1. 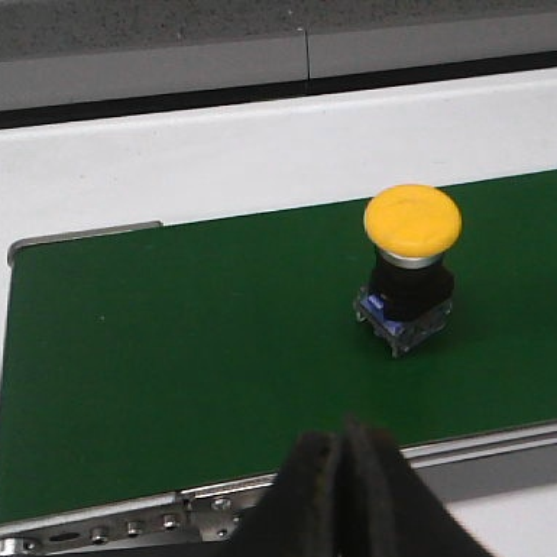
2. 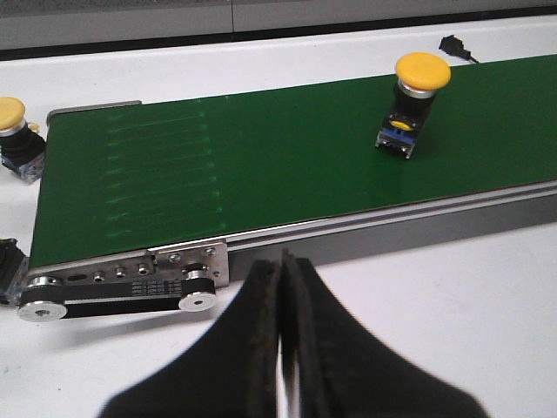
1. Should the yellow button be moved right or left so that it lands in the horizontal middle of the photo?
left
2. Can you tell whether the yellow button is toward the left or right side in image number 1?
right
